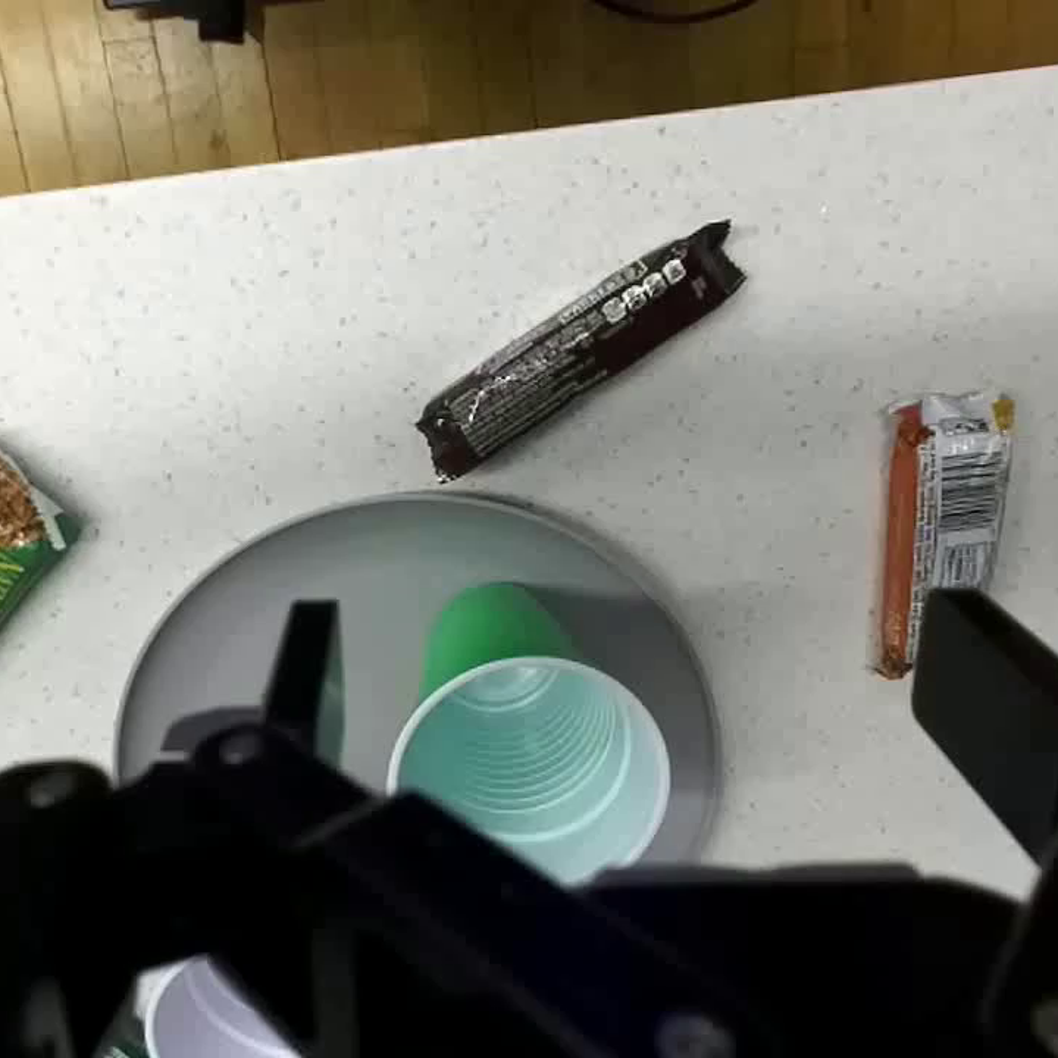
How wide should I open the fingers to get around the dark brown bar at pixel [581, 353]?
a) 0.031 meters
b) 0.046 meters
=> a
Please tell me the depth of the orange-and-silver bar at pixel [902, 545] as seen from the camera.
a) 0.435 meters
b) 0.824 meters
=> a
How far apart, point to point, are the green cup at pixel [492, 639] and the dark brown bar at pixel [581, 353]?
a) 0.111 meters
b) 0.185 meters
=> a
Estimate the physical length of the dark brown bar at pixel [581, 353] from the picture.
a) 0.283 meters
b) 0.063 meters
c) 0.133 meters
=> c
